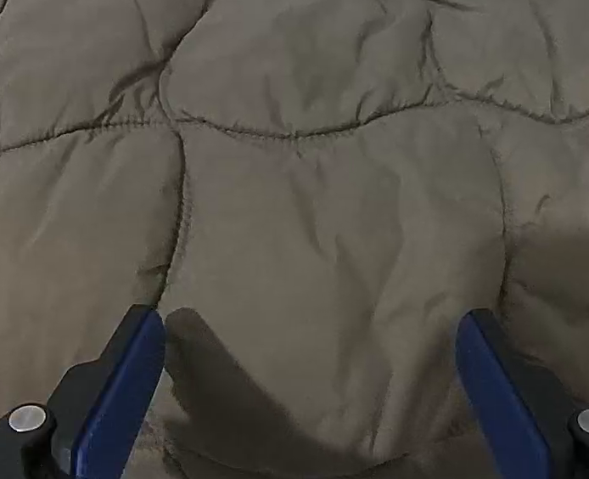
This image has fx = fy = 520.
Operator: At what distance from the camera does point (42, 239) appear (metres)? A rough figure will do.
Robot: It's 0.14 m away.
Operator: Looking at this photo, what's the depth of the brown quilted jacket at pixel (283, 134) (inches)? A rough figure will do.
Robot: The brown quilted jacket at pixel (283, 134) sits about 6 in away.
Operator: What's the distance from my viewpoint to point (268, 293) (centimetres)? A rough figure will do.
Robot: 13 cm, roughly.
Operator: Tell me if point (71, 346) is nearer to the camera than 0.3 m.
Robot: yep
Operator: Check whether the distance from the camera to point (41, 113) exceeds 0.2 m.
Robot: nope
